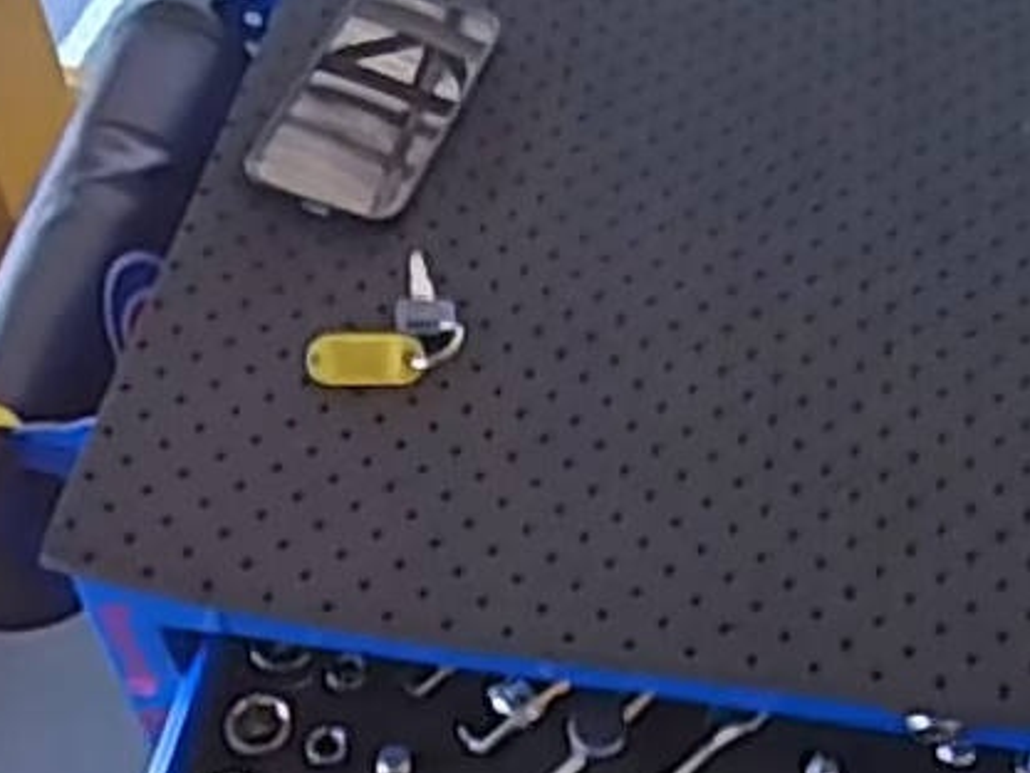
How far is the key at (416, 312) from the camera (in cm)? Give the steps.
Endpoints: (308, 380), (430, 271)
True size ≈ 6.9 cm
Size in pixels = √((430 − 308)² + (380 − 271)²) = 164 px
Focal length ≈ 1660 px
Distance from the camera = focal length × true size / size in pixels = 1660 × 6.9 / 164 = 69.8 cm
